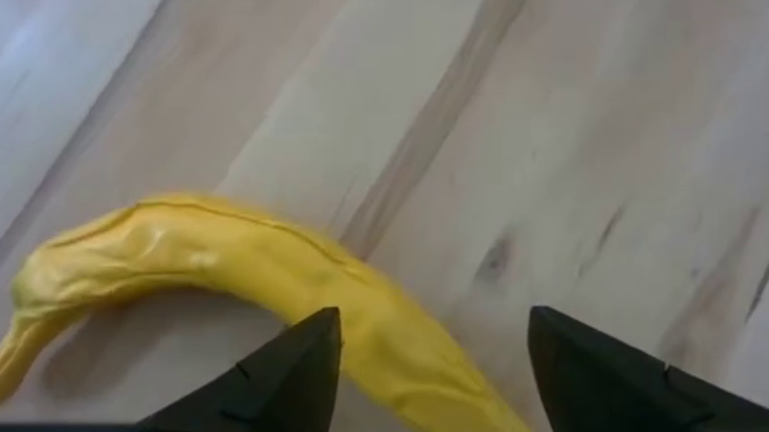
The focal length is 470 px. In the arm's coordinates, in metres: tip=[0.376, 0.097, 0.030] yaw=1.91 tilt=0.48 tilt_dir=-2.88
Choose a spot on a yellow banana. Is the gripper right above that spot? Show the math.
Yellow banana: at (182, 239)
Spot straight below the gripper: (434, 322)
Error right in the picture ~ -0.064 m
Error up in the picture ~ 0.021 m
Picture right, in the arm's axes = (cos(yaw), sin(yaw)) = (cos(1.91), sin(1.91)) = (-0.333, 0.943)
Picture up, in the arm's axes = (-sin(yaw), cos(yaw)) = (-0.943, -0.333)
Move = error right * picture right + error up * picture up = -0.064 * (-0.333, 0.943) + 0.021 * (-0.943, -0.333) = (0.002, -0.067) m
New position = tip + move = (0.376, 0.097) + (0.002, -0.067) = (0.378, 0.030) m
Distance to move = sqrt(0.002**2 + (-0.067)**2) = 0.067 m
Lined up (within 0.02 m)? 0.067 >= 0.02, so no
